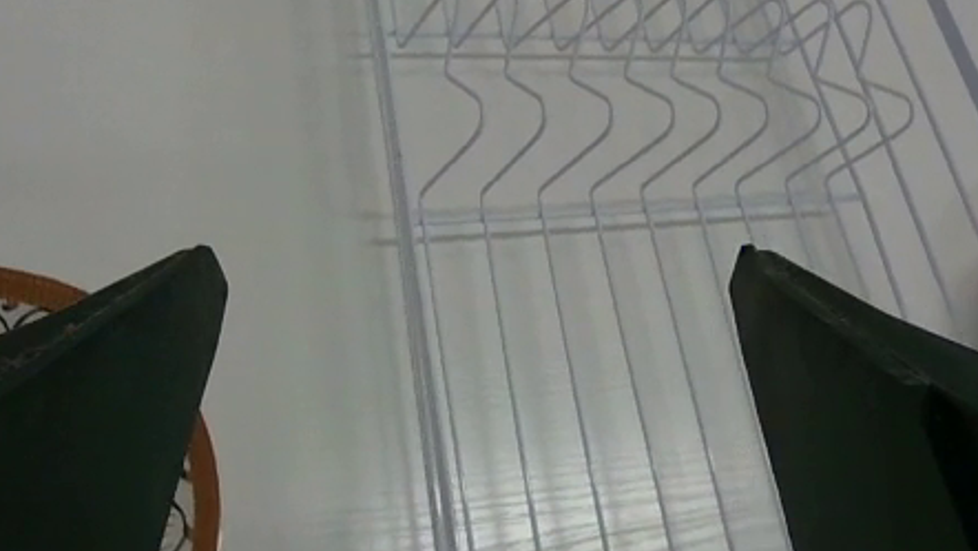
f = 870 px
Q1. Should the TCP slide left or right to align with the dish rack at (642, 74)?
A1. Right.

Q2. What's the depth to the dish rack? Roughly is fine.
A2. 52 centimeters.

